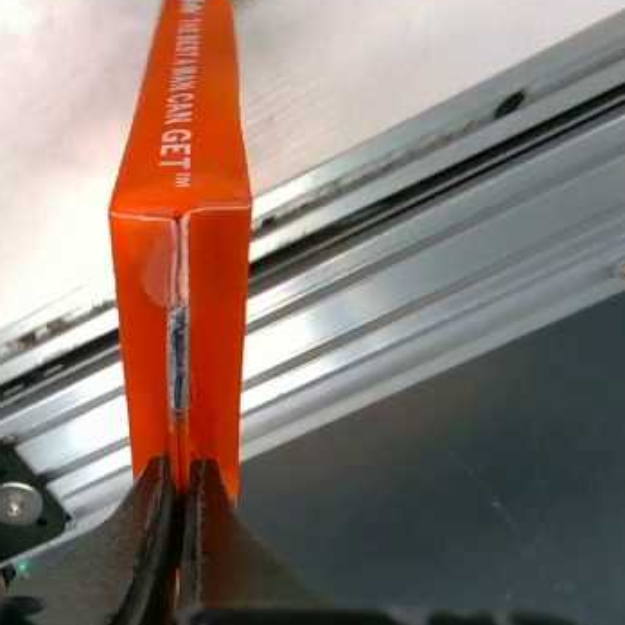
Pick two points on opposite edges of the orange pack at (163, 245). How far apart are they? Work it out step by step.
True span ≈ 2.2 cm
Edge pixels: (112, 245), (248, 245)
Span in pixels = 248 − 112 = 136 px
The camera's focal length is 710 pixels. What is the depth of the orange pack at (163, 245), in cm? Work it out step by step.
Distance = focal length × true span ÷ span in pixels = 710 × 2.2 ÷ 136 = 11.5 cm
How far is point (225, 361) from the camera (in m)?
0.128
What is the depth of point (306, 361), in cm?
36.7
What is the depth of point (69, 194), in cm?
31.5
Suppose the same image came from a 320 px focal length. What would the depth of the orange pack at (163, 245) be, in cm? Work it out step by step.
Distance = focal length × true span ÷ span in pixels = 320 × 2.2 ÷ 136 = 5.2 cm
